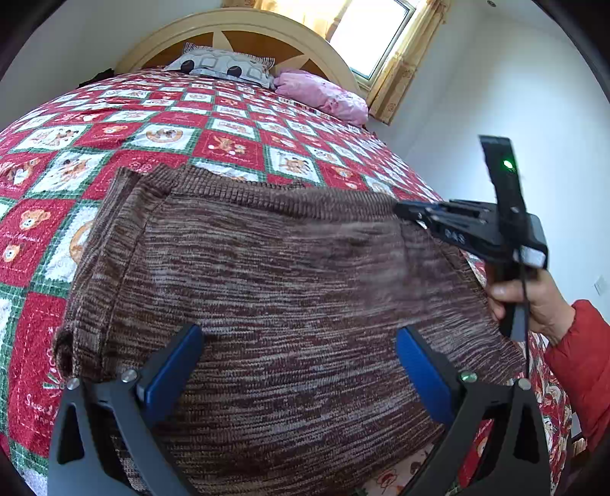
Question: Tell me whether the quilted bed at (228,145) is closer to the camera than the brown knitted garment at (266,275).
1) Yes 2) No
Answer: 2

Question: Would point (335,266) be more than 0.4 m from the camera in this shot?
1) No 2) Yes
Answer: 1

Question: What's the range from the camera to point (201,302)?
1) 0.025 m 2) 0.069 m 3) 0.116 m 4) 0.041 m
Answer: 3

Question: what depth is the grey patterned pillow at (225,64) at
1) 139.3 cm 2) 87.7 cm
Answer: 2

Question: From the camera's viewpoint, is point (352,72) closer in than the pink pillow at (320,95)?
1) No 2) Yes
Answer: 1

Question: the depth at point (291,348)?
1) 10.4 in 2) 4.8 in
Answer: 2

